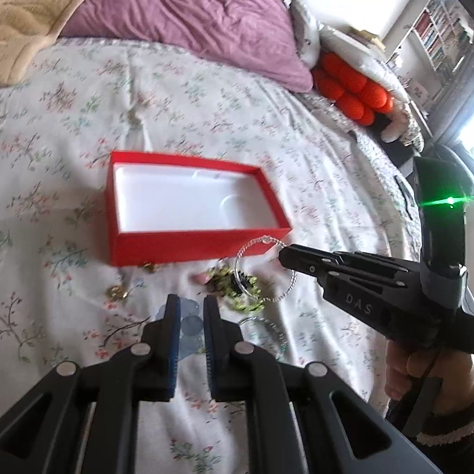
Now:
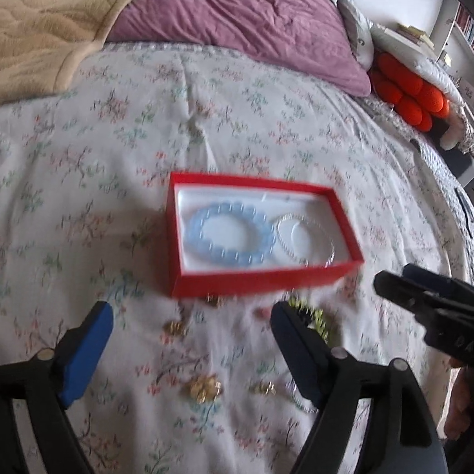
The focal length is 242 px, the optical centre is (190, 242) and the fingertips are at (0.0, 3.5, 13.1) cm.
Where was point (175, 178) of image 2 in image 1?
[114, 156]
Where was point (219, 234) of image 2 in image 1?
[155, 204]
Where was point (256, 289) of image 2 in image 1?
[190, 257]
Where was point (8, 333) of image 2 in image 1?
out of view
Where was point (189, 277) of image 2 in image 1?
[126, 237]
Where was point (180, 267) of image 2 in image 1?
[118, 229]
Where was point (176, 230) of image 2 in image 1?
[114, 199]
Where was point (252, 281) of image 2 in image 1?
[186, 246]
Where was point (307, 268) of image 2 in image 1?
[237, 231]
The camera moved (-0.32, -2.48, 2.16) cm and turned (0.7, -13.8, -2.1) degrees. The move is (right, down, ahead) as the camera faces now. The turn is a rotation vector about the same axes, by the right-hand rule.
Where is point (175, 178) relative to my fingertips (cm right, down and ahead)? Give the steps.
In image 1: (114, 156)
Lens distortion: too large to triangulate
Depth ~ 19.7 cm
Right of the camera ~ -1.3 cm
Down from the camera ~ -5.4 cm
From the fingertips = (right, down, depth) - fingertips = (-1.3, -5.4, 19.7) - (0.0, 3.5, 13.1) = (-1.3, -8.9, 6.6) cm
Would the fingertips close on that exact spot? no
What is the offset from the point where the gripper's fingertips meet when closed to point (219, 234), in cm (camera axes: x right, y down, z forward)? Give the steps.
In image 1: (155, 204)
Lens distortion: small
With the camera's turn undone = (155, 204) rotated by (-0.7, 13.8, 2.1) degrees = (215, 207)
Disparity in y = 207 - 234 = -27 px
Pixels from centre = 207 - 242 = -35 px
Depth = (focal length * move down - pixels from centre * move ahead) / disparity = (242 * (-2.48) - (-35) * 2.16) / (-27) = (-600.16 - (-75.6)) / (-27) = -524.56 / (-27) = 19.4 cm
Right of the camera = (x - centre x) * depth / focal length = (219 - 190) * 19.4 / 242 = 2.3 cm
Down from the camera = (y - centre y) * depth / focal length = (234 - 242) * 19.4 / 242 = -0.6 cm
From the fingertips = (right, down, depth) - fingertips = (2.3, -0.6, 19.4) - (0.0, 3.5, 13.1) = (2.3, -4.1, 6.3) cm
Would the fingertips close on that exact spot? no
